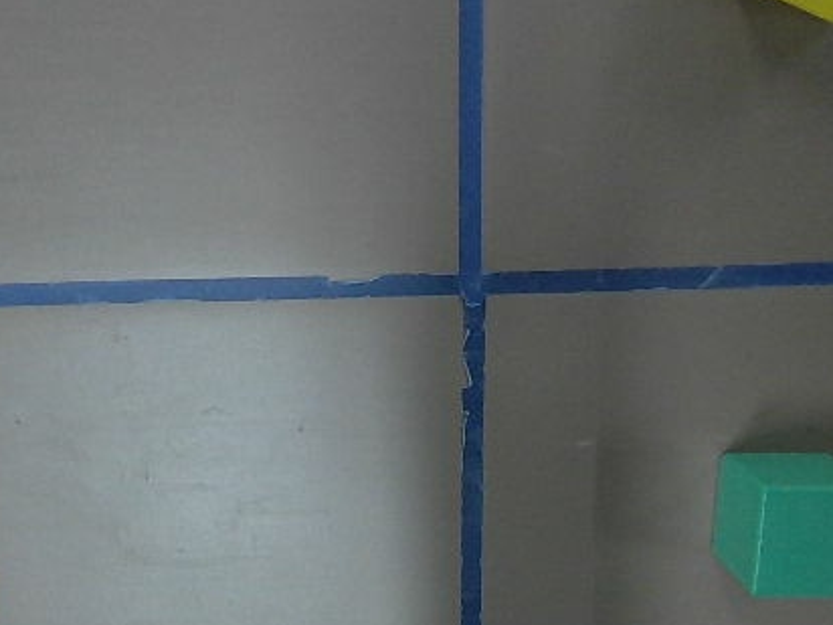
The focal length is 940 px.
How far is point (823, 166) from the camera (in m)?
0.394
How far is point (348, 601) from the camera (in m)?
0.453
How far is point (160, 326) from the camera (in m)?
0.420
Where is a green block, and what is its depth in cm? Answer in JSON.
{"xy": [795, 522], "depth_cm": 38.3}
